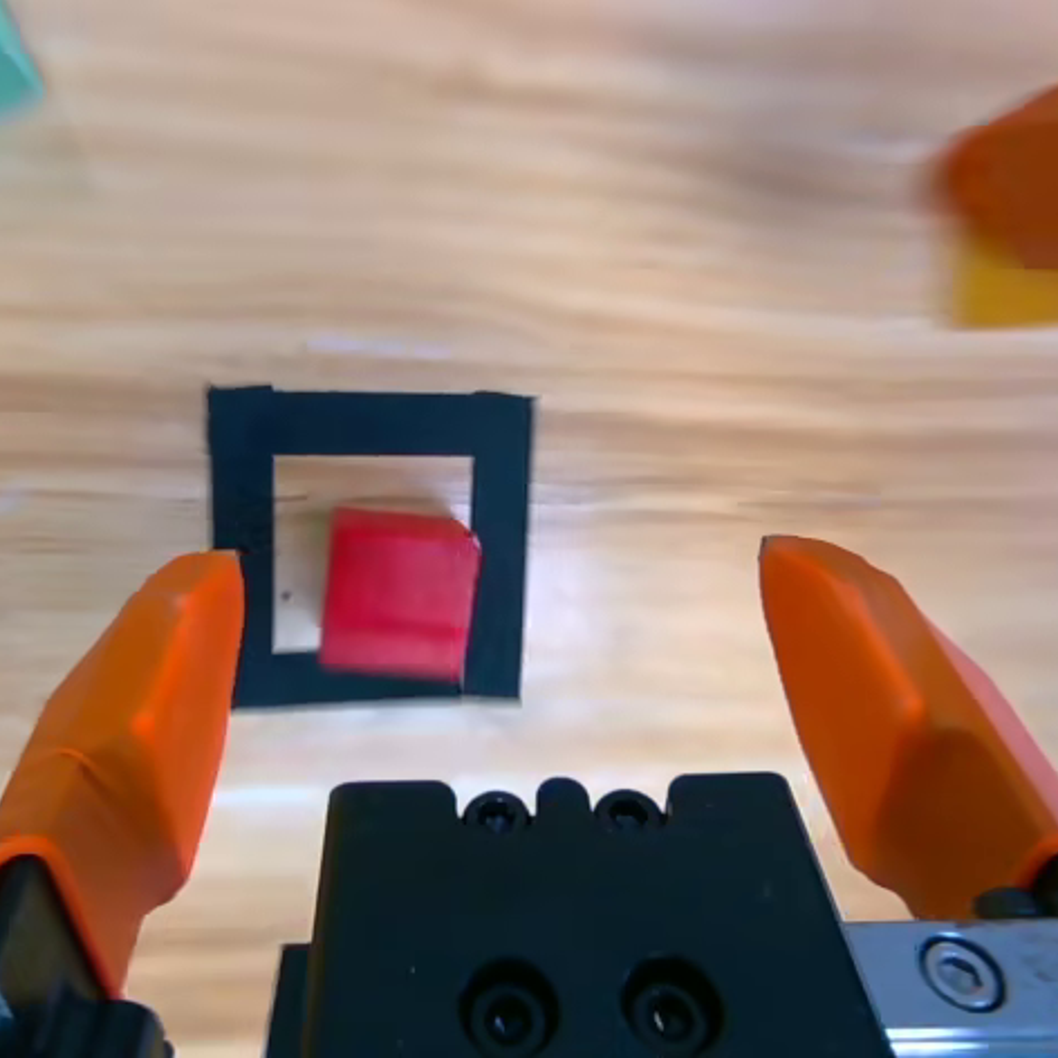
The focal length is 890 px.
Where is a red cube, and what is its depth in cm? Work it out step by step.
Pixel: (402, 565)
Edges: (328, 587), (470, 601)
Span in pixels = sqrt((470 - 328)^2 + (601 - 587)^2) = 143 px
Real span: about 4.0 cm
Depth = focal length * real span / span in pixels = 890 * 4.0 / 143 = 24.9 cm
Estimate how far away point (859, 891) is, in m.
0.34
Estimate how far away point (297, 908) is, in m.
0.30
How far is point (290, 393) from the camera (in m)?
0.27
